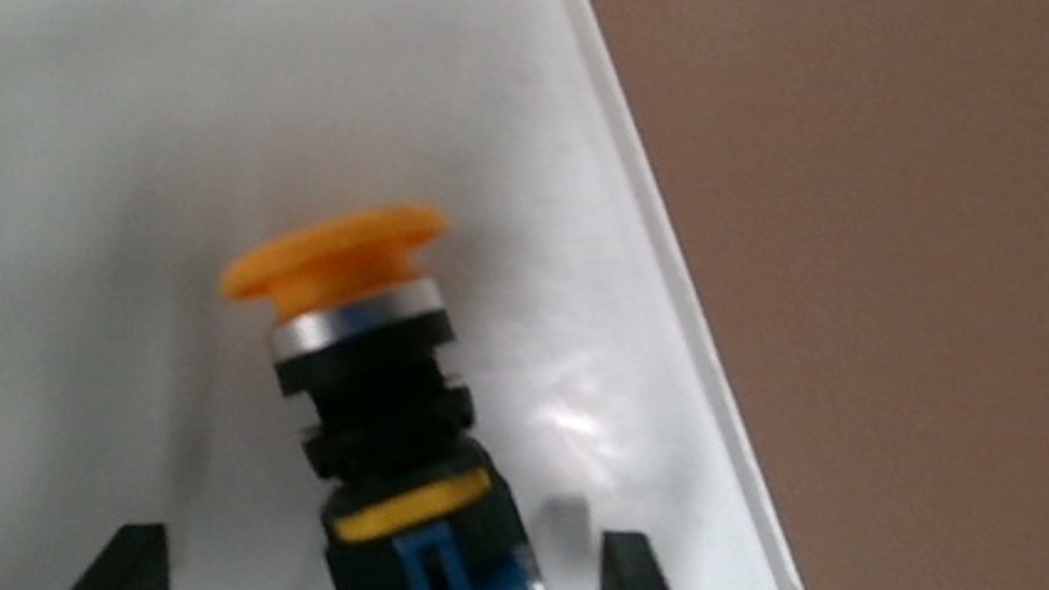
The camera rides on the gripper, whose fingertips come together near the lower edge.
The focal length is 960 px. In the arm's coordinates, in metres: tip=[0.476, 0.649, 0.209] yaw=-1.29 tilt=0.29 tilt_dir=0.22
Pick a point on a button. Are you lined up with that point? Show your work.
Button: pixel (388, 467)
Spot straight below the gripper: (392, 571)
Error right in the picture ≈ 0.000 m
Error up in the picture ≈ 0.020 m
Picture right, in the arm's axes = (cos(yaw), sin(yaw)) = (cos(-1.29), sin(-1.29)) = (0.277, -0.961)
Picture up, in the arm's axes = (-sin(yaw), cos(yaw)) = (0.961, 0.277)
Move = error right × picture right + error up × picture up = 0.000 × (0.277, -0.961) + 0.020 × (0.961, 0.277) = (0.019, 0.006) m
New position = tip + move = (0.476, 0.649) + (0.019, 0.006) = (0.495, 0.655) m
Length of the move = √(0.019² + 0.006²) = 0.01992 m
Lined up (within 0.02 m)? 0.01992 < 0.02, so yes
